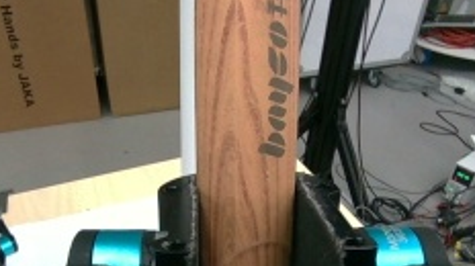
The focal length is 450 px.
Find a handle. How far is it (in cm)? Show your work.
Position in the image: (248, 7)
Edges: (197, 129), (293, 129)
Span in the image = 293 - 197 = 96 px
True span ≈ 2.0 cm
Distance = focal length * true span / span in the image = 450 * 2.0 / 96 = 9.4 cm
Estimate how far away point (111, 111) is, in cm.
215.4
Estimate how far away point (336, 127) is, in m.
1.448
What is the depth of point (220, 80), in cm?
8.9
